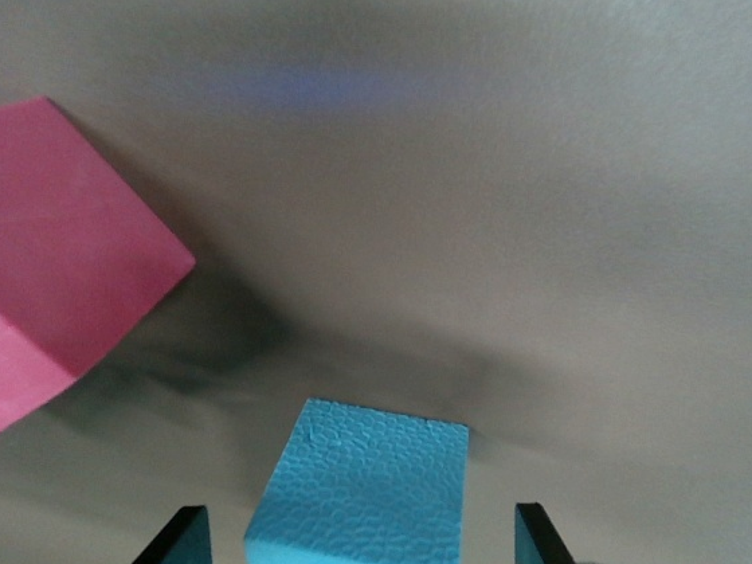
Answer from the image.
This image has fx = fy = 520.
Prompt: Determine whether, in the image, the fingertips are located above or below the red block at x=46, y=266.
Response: Below.

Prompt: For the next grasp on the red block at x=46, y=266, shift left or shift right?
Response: left

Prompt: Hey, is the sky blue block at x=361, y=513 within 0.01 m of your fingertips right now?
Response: No.

